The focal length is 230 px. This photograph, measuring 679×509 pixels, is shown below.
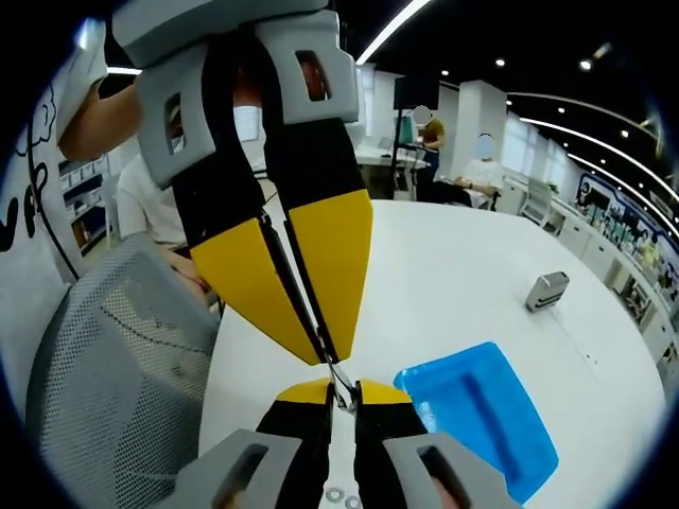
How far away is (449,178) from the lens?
1.96 m

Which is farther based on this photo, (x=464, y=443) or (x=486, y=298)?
(x=486, y=298)

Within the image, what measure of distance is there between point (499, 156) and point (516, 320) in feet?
13.85

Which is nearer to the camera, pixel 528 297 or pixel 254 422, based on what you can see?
pixel 254 422

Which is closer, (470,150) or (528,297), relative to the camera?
(528,297)

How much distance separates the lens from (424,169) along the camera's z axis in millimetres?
2046

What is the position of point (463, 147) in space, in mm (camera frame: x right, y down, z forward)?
(2109, -2138, 3086)

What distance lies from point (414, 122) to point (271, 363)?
6.535ft

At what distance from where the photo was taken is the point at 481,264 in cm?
41.9

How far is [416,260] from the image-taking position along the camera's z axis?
1.358 ft

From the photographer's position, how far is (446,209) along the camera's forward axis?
703mm

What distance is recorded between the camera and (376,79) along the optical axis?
301.7 cm

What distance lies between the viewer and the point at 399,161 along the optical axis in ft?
6.20

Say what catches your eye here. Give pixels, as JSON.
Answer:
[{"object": "small metal block", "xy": [546, 290]}]

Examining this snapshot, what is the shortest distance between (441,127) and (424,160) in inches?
17.97

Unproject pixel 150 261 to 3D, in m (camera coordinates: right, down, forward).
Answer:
(-0.205, -0.009, 0.175)

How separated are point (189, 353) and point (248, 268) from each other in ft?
0.86

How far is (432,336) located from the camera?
0.27 meters
